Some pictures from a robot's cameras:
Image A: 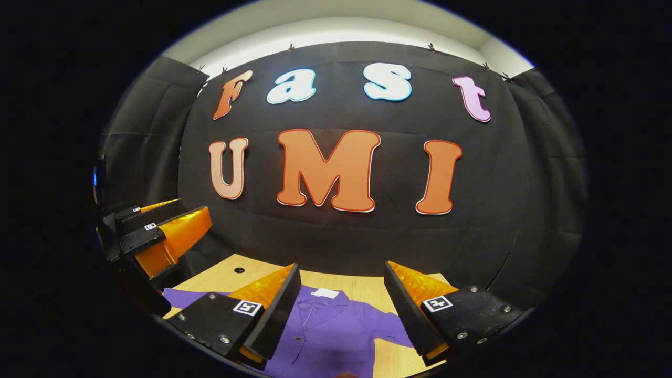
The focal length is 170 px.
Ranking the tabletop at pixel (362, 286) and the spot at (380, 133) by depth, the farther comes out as the tabletop at pixel (362, 286).
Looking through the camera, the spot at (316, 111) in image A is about 0.516 metres away.
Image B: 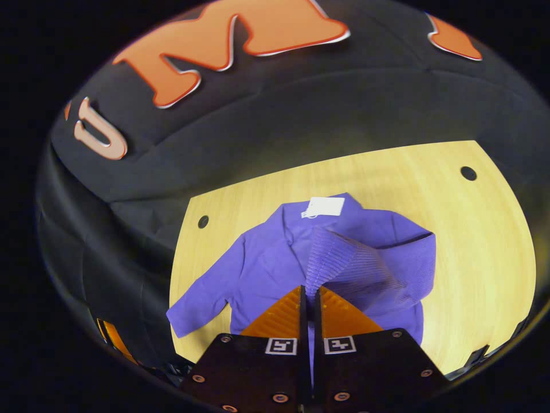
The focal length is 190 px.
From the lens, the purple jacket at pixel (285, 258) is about 0.390 metres away.
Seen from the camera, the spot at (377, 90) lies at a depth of 0.239 metres.
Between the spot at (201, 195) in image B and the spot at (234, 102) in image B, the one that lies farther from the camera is the spot at (201, 195) in image B.
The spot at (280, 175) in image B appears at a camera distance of 0.569 metres.
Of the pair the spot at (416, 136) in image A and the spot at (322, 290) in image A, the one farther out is the spot at (322, 290) in image A.
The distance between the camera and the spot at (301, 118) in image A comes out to 0.526 metres.
